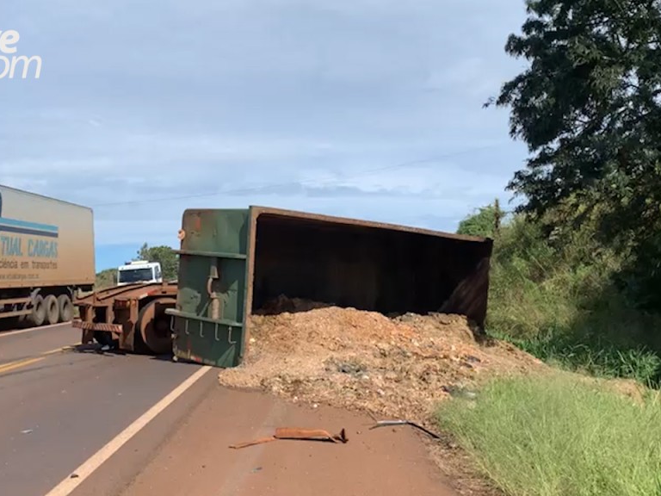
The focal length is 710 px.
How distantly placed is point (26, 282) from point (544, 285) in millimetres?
16534

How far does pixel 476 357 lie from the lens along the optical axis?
11.1 m

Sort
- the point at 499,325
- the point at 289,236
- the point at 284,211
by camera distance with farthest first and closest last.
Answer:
the point at 499,325 → the point at 289,236 → the point at 284,211

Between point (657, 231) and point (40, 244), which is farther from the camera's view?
point (40, 244)

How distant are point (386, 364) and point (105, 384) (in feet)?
13.3

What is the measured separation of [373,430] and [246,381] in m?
2.90

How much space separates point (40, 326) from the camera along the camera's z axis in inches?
902

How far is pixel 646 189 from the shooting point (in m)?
14.3

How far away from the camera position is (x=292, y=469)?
5.99 metres

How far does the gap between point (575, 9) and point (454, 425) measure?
935 centimetres

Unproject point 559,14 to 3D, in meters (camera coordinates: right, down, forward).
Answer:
(4.32, -4.42, 13.49)

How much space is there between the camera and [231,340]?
11.1m

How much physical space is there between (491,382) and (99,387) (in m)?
5.32

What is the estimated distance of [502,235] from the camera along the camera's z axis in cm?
2981

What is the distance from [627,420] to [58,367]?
360 inches

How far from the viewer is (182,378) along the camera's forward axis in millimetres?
10575

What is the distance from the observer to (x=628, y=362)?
1365cm

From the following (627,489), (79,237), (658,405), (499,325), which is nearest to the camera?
(627,489)

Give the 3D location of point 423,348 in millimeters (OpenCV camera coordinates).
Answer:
(1494, 1621, 11488)

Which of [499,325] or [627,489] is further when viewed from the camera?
[499,325]

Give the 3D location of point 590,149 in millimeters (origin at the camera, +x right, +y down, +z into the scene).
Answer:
(4632, -1753, 12690)

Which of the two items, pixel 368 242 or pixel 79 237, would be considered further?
pixel 79 237

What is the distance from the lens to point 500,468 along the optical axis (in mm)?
5583
